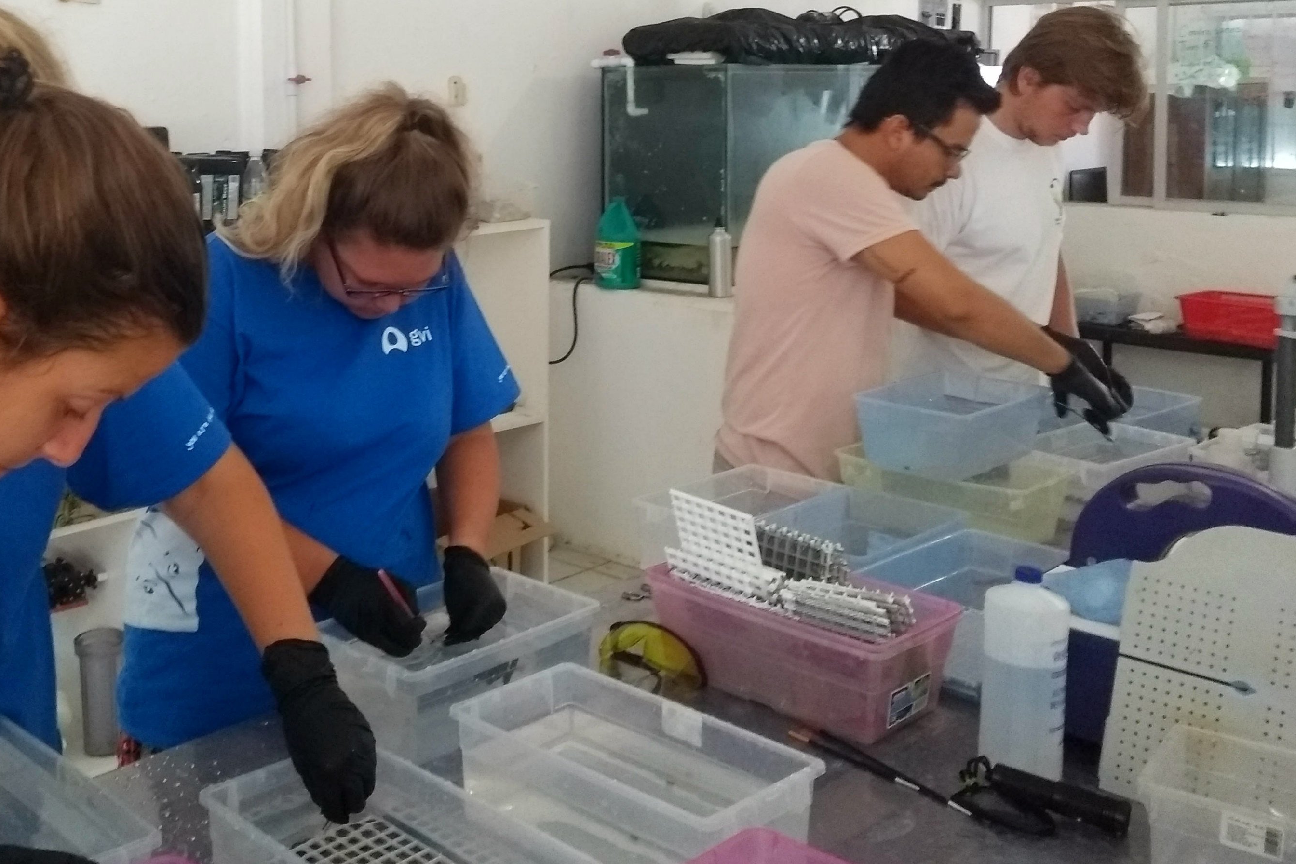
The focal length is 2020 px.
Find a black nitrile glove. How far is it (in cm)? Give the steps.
Location: (322, 728)
Endpoints: (287, 641), (357, 813)
Apparent size = sqrt((357 - 287)^2 + (813 - 641)^2) = 186 px
Physical size ≈ 17.2 cm
Distance = focal length * physical size / apparent size = 2020 * 17.2 / 186 = 186.8 cm
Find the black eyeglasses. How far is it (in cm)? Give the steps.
Location: (384, 292)
Endpoints: (333, 273), (451, 286)
Apparent size = sqrt((451 - 333)^2 + (286 - 273)^2) = 119 px
Physical size ≈ 14.2 cm
Distance = focal length * physical size / apparent size = 2020 * 14.2 / 119 = 241.0 cm
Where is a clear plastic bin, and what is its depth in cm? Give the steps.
Location: (814, 658)
Endpoints: (655, 612), (941, 689)
Apparent size = sqrt((941 - 655)^2 + (689 - 612)^2) = 296 px
Physical size ≈ 31.0 cm
Distance = focal length * physical size / apparent size = 2020 * 31.0 / 296 = 211.6 cm
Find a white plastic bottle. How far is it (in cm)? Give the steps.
Location: (1024, 674)
Endpoints: (1024, 568), (1026, 770)
Apparent size = sqrt((1026 - 1024)^2 + (770 - 568)^2) = 202 px
Physical size ≈ 19.9 cm
Distance = focal length * physical size / apparent size = 2020 * 19.9 / 202 = 199.0 cm
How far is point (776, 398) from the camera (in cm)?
300.4
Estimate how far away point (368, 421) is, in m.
2.341
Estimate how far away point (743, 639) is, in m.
2.170
